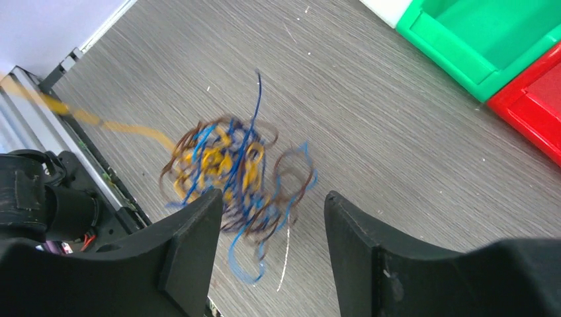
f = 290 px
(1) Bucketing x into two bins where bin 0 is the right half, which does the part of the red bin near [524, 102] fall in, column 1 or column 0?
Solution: Column 0.
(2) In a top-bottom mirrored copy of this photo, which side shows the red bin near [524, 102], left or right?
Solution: Right.
